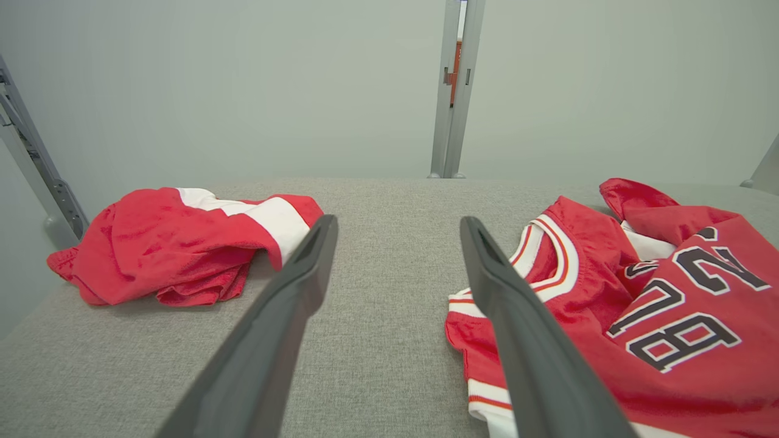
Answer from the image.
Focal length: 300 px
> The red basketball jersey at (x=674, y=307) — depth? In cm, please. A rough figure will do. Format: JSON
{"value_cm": 20}
